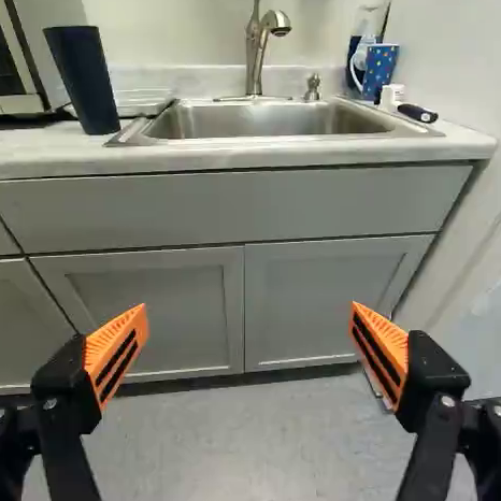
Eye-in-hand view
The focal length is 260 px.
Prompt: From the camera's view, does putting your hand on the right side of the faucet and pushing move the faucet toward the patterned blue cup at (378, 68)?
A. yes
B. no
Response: B

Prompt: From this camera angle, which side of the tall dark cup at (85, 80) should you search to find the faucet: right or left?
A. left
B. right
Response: B

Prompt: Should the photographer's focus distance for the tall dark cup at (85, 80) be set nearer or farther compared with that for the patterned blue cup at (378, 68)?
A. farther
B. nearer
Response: B

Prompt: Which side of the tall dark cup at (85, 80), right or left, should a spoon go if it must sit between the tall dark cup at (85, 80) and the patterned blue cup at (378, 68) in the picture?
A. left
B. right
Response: B

